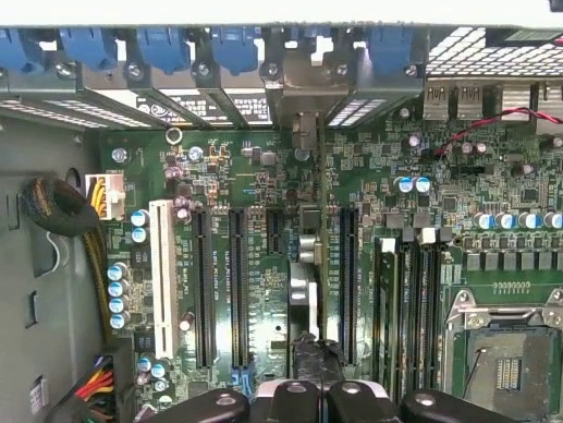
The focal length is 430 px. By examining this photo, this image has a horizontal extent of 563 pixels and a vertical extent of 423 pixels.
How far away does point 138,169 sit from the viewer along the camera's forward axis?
0.778ft

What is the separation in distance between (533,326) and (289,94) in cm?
20.7

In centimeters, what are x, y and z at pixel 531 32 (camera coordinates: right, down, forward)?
(5.7, -4.1, 9.5)

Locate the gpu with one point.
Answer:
(304, 292)

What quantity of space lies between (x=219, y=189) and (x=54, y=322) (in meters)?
0.10

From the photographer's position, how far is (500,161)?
0.23m

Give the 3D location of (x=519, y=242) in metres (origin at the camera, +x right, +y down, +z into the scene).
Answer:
(0.135, 0.018, 0.238)

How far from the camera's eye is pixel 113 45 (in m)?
0.12

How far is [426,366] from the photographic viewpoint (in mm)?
244

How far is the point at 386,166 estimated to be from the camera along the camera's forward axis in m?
0.24

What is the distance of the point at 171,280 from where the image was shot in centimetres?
23.4

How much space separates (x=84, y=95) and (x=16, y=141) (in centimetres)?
5.9

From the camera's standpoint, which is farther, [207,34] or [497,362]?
[497,362]

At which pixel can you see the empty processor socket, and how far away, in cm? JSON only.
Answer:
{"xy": [508, 352], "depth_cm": 24.3}

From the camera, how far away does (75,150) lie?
8.79 inches

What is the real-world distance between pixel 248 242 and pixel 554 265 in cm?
17.5

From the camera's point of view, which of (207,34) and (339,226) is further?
(339,226)

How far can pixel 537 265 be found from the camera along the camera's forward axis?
0.774 feet
